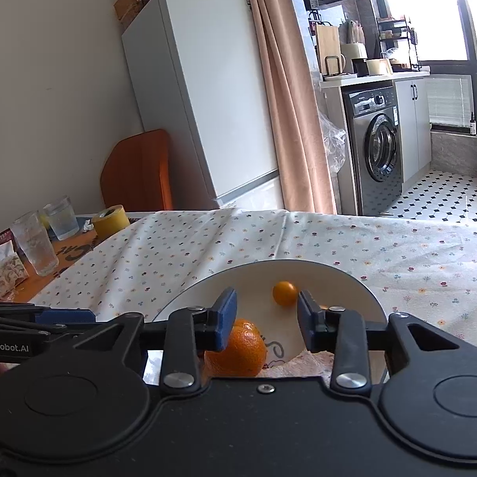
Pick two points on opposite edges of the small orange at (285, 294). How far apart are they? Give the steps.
Actual size ≈ 2.4 cm
Endpoints: (285, 281), (285, 306)
Size in the image = 306 - 281 = 25 px
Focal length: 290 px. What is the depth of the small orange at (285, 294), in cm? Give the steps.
Depth = focal length * actual size / size in the image = 290 * 2.4 / 25 = 27.8 cm
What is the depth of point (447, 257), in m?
0.292
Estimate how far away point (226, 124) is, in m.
1.038
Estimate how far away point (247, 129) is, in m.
1.101
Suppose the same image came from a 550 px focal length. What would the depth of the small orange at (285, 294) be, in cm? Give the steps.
Depth = focal length * actual size / size in the image = 550 * 2.4 / 25 = 52.8 cm
